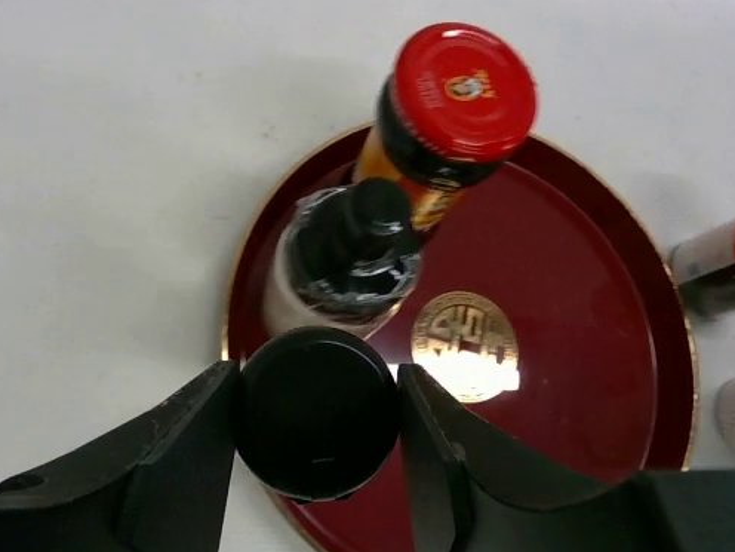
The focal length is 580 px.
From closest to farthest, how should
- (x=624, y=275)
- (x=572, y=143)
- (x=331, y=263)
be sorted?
1. (x=331, y=263)
2. (x=624, y=275)
3. (x=572, y=143)

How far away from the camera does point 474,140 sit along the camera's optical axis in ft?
0.805

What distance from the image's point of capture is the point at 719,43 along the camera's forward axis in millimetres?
521

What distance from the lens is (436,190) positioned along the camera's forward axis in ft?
0.913

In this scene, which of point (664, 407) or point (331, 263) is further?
point (664, 407)

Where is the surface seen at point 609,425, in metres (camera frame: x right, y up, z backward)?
(0.155, -0.096, -0.373)

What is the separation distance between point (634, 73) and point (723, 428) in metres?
0.280

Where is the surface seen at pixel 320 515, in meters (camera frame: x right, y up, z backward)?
(-0.025, -0.130, -0.305)

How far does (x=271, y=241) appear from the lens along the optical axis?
0.349 m

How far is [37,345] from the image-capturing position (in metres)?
0.299

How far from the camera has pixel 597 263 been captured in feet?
1.348

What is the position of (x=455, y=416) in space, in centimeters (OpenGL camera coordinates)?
(1.6, -2.5, -10.3)

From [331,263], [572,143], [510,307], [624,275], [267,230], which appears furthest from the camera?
[572,143]

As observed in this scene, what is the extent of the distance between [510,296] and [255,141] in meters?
0.193

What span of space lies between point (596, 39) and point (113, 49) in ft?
1.204

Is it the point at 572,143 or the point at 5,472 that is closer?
the point at 5,472

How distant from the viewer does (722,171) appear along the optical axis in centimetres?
47.6

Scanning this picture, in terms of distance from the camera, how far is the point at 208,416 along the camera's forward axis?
108 mm

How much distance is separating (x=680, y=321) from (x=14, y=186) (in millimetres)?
422

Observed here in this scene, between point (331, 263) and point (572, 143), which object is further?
point (572, 143)

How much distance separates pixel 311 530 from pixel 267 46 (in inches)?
12.14

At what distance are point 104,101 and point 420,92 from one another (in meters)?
0.215

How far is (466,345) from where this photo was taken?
1.193 ft
